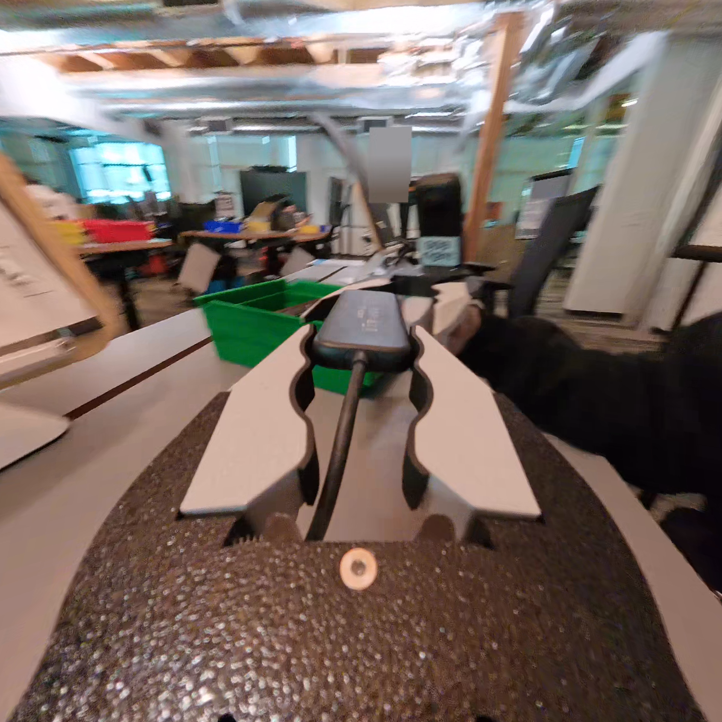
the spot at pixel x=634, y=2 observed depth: 225.3 cm
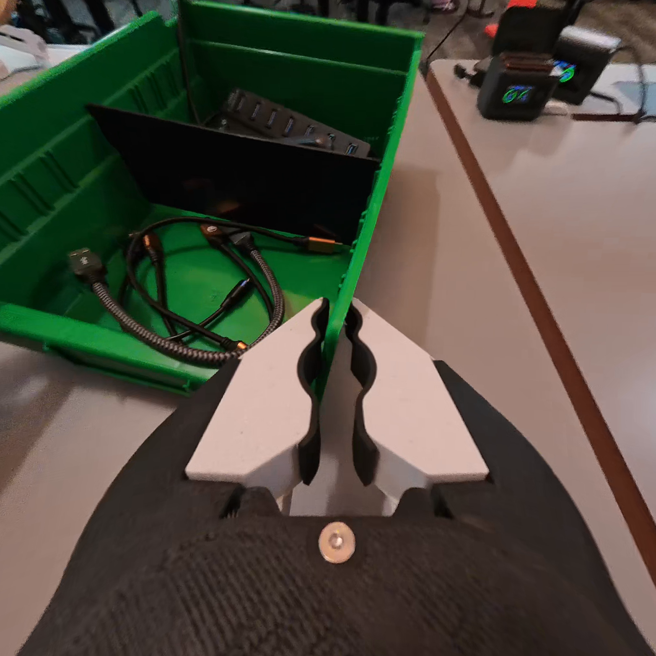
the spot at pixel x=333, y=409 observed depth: 19.3 cm
